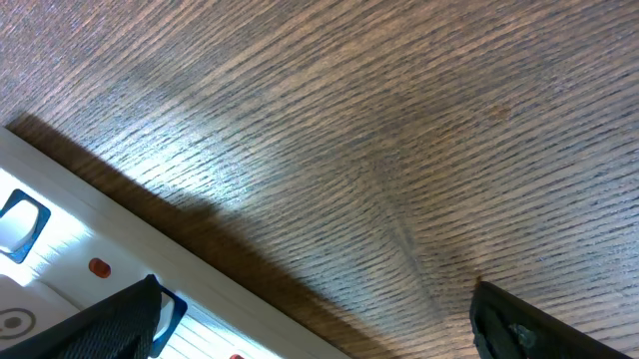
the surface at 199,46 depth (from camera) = 97mm.
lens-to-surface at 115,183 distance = 117mm.
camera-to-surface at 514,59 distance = 80mm.
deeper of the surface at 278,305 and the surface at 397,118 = The surface at 278,305.
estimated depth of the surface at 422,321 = 103mm.
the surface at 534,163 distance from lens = 84mm.
